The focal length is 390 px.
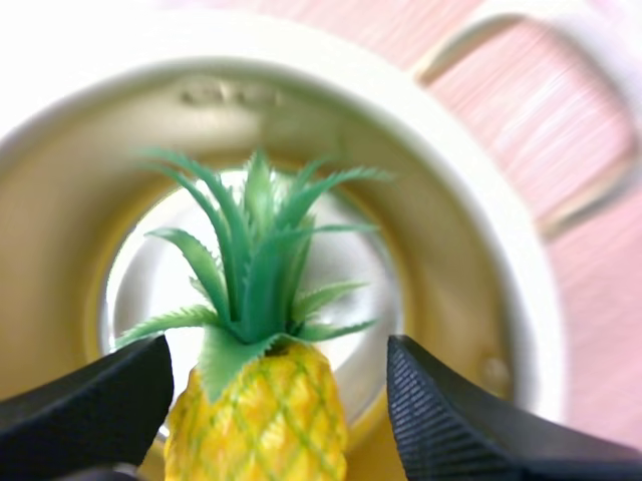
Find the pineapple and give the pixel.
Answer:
(256, 426)

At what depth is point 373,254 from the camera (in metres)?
0.171

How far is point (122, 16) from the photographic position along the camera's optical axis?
0.159m

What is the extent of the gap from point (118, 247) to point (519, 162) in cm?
17.7

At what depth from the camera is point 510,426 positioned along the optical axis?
0.063m

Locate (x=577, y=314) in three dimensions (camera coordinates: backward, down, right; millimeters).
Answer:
(-168, 30, 111)

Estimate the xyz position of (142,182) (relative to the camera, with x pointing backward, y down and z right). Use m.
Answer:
(-0.163, -0.026, -0.076)

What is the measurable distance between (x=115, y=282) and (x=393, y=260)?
0.395 feet

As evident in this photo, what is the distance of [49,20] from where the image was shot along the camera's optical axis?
0.517 ft

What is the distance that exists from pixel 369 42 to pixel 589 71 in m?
0.097

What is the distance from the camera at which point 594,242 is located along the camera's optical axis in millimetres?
168

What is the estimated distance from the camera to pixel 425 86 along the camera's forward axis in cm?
16.5

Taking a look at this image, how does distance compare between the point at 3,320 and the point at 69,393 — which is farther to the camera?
the point at 3,320

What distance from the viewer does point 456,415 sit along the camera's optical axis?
0.067 metres

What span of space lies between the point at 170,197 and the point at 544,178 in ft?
0.533

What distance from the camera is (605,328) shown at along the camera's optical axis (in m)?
0.168
